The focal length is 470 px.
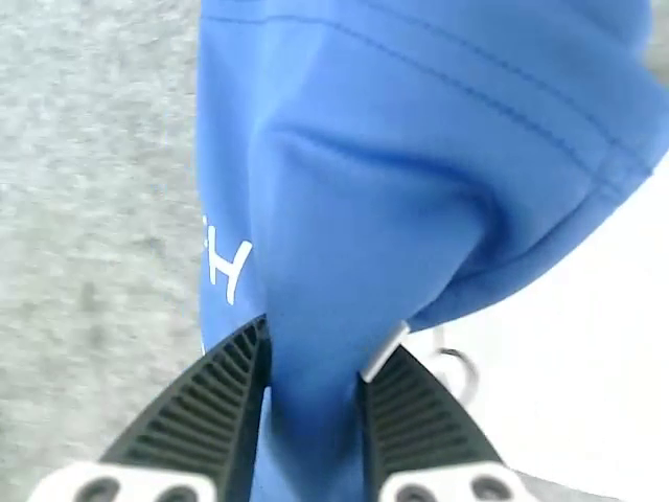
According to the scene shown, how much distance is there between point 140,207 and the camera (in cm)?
27.8

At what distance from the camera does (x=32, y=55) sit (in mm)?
276

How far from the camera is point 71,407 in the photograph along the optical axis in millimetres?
286

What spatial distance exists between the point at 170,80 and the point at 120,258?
4.24 inches

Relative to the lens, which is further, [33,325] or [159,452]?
[33,325]

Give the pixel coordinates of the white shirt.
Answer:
[586, 345]

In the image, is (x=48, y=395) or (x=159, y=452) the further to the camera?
(x=48, y=395)

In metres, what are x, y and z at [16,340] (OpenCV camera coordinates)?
(-0.189, 0.056, 0.285)

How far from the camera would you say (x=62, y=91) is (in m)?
0.277

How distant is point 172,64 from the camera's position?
27.2 cm

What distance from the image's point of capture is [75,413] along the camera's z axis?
0.286 metres

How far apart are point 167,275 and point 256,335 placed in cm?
18.1

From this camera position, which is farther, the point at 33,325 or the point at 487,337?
the point at 33,325

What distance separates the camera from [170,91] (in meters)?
0.273

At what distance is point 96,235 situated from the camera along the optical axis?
11.04 inches

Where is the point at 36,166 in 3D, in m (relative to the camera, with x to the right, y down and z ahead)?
(-0.173, -0.048, 0.280)

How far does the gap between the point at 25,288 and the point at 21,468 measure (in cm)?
11.1
